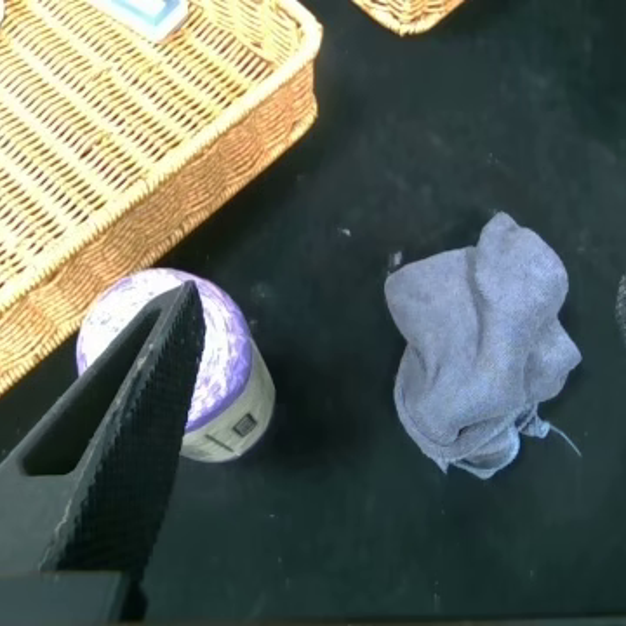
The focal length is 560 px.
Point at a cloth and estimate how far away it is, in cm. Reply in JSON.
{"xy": [489, 346], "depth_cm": 26.5}
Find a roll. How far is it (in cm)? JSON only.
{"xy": [233, 357], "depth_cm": 20.2}
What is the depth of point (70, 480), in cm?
7.1
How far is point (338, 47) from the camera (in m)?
0.390
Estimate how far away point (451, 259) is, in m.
0.301
